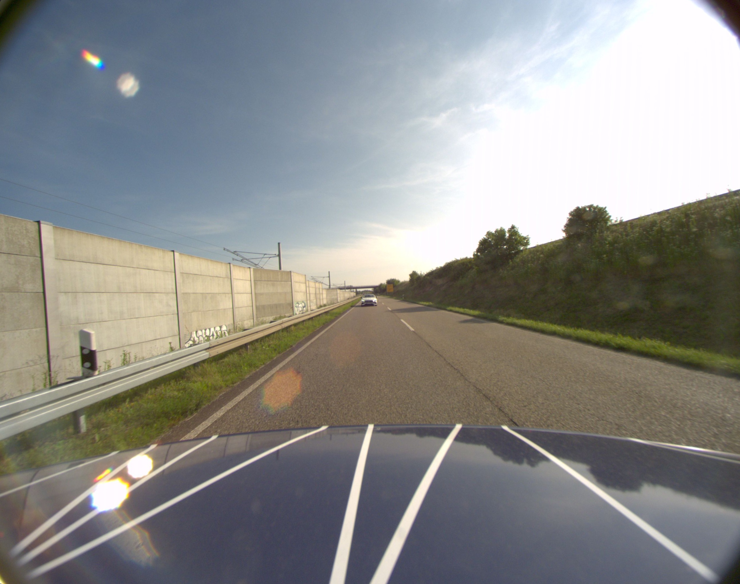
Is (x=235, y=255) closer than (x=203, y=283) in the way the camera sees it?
No

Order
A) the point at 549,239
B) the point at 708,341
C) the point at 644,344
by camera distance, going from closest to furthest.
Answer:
the point at 708,341 → the point at 644,344 → the point at 549,239

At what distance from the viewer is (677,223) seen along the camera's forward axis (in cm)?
1138

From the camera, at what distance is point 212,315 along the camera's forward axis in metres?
15.2

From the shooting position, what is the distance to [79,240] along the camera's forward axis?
847 centimetres

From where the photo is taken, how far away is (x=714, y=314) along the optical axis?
714 centimetres

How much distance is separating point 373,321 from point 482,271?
58.8 feet

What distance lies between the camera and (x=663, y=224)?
38.3 feet

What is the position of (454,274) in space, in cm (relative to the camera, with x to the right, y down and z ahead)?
(1191, -289, 3730)

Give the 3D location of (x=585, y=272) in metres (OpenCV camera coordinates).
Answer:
(11.00, -1.14, 13.36)

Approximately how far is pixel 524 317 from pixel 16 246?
19.4m

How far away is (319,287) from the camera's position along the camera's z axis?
157 feet

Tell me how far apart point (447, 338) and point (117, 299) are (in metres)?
12.1

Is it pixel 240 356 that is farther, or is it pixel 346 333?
pixel 346 333

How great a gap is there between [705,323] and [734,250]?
12.2 feet

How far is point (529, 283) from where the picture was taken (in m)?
18.3

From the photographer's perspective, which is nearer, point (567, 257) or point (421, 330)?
point (421, 330)

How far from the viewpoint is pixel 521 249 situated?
26470 mm

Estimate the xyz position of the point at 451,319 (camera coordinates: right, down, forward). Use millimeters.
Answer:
(4291, 1343, 13979)

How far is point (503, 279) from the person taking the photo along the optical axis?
22757mm

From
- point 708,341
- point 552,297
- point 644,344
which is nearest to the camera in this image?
point 708,341

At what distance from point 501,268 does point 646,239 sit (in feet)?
42.3

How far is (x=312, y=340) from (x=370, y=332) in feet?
8.42
